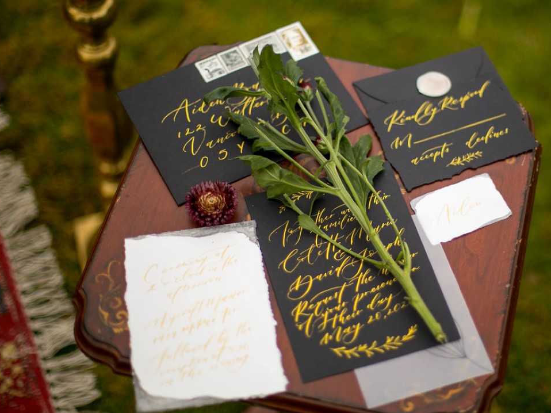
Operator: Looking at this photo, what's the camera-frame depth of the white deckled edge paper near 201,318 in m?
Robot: 0.679
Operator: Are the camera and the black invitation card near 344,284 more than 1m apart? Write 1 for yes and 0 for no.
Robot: 0
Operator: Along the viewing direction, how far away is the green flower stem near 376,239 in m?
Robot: 0.689
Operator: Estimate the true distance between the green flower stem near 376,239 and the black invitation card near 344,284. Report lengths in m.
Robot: 0.044
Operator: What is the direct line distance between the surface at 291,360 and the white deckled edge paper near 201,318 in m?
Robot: 0.078
